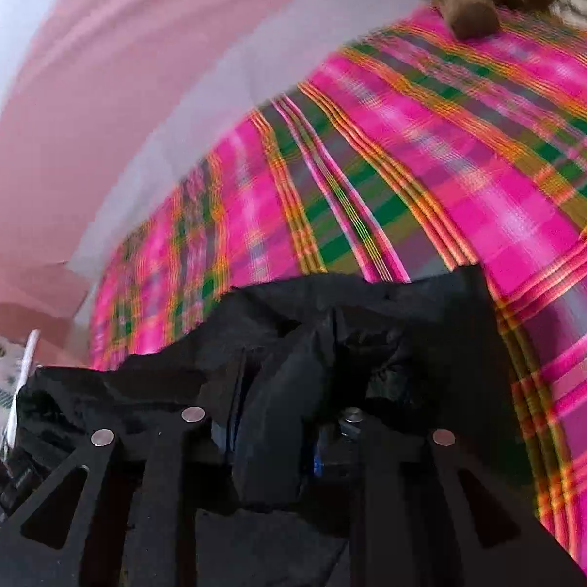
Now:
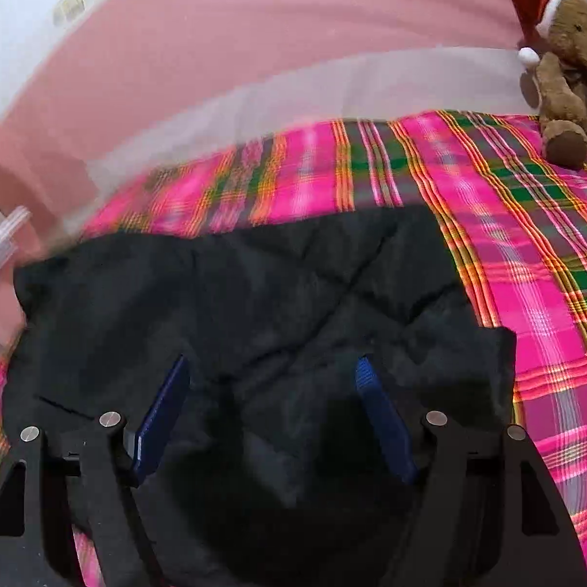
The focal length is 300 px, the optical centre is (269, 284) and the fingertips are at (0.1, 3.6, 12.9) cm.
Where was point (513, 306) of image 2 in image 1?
[480, 222]
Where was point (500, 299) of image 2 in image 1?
[464, 221]
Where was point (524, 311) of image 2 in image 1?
[494, 221]
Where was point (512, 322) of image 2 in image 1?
[485, 240]
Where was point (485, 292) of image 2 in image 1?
[445, 221]
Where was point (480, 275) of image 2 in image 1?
[434, 206]
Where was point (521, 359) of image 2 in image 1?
[507, 278]
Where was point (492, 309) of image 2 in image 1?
[459, 236]
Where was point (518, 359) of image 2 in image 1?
[503, 280]
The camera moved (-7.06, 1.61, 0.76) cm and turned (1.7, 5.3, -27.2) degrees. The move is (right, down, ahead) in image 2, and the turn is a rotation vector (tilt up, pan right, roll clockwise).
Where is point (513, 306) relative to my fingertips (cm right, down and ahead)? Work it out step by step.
In image 1: (480, 222)
Lens distortion: too large to triangulate
Estimated depth ~ 22.2 cm
Right of the camera ~ 24.0 cm
Down from the camera ~ 2.2 cm
From the fingertips = (right, down, depth) - fingertips = (24.0, 2.2, 22.2) - (0.1, 3.6, 12.9) = (23.9, -1.4, 9.3) cm
If I closed now, would that point be between the fingertips? no
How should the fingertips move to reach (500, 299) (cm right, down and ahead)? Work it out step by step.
In image 1: (464, 221)
Lens distortion: too large to triangulate
Estimated depth ~ 23.3 cm
Right of the camera ~ 23.0 cm
Down from the camera ~ 1.6 cm
From the fingertips = (right, down, depth) - fingertips = (23.0, 1.6, 23.3) - (0.1, 3.6, 12.9) = (22.9, -2.0, 10.4) cm
If I closed now, would that point be between the fingertips? no
